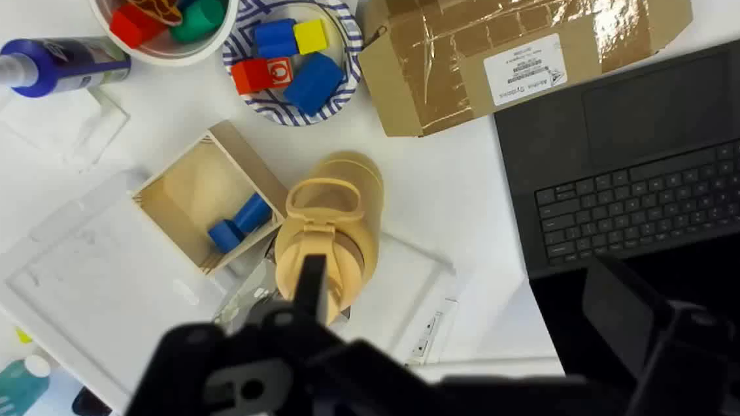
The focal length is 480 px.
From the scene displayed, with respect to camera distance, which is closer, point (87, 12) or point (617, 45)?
point (617, 45)

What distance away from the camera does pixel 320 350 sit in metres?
0.099

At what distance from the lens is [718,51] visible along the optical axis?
1.772 feet

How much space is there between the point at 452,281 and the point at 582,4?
36.4cm

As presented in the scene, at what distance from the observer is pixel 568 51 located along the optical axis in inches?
19.09

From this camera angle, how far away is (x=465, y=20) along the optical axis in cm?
47.4

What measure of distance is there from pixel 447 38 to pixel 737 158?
15.41 inches

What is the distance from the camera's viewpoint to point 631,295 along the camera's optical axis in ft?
0.435

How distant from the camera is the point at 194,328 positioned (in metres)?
0.106

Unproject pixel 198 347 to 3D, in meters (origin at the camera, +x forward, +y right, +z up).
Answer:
(0.102, -0.037, -0.030)

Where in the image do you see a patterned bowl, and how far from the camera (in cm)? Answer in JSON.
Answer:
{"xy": [350, 43], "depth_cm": 51.3}

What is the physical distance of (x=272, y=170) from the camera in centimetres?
60.1

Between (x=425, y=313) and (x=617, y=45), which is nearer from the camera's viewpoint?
(x=617, y=45)

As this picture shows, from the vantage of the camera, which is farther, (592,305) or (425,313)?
(425,313)

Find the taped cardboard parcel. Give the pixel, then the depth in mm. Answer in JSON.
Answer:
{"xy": [434, 66], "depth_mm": 492}

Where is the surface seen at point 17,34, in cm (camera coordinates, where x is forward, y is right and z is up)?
(55.7, -40.8, 20.1)

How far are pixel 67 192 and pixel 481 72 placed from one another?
539 mm

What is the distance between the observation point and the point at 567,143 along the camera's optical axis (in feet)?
1.916

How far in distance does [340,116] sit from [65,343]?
46.7cm

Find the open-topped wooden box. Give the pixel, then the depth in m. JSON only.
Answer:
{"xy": [248, 157], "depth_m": 0.580}
